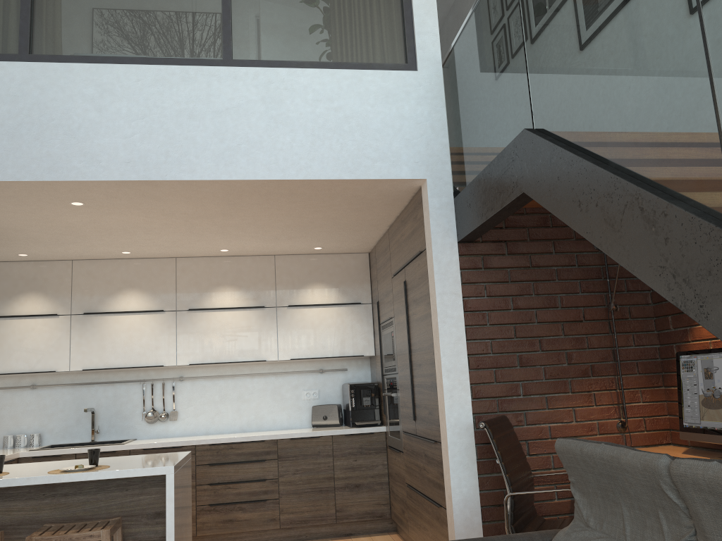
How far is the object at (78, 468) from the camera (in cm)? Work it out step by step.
Opposite edges: (59, 469), (96, 467)
Actual size ≈ 19.4 cm
Size in the image = √((96 − 59)² + (469 − 467)²) = 37 px
Focal length ≈ 630 px
Distance = focal length × actual size / size in the image = 630 × 19.4 / 37 = 330.3 cm
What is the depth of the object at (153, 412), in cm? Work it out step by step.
Opposite edges: (162, 381), (162, 421)
Actual size ≈ 35.2 cm
Size in the image = 421 − 381 = 40 px
Distance = focal length × actual size / size in the image = 630 × 35.2 / 40 = 554.4 cm
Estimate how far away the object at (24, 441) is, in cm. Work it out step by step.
Opposite edges: (3, 441), (40, 441)
Actual size ≈ 31.7 cm
Size in the image = 40 − 3 = 37 px
Distance = focal length × actual size / size in the image = 630 × 31.7 / 37 = 539.8 cm
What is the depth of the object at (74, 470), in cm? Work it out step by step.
Opposite edges: (48, 471), (109, 466)
Actual size ≈ 32.4 cm
Size in the image = √((109 − 48)² + (471 − 466)²) = 61 px
Distance = focal length × actual size / size in the image = 630 × 32.4 / 61 = 334.6 cm
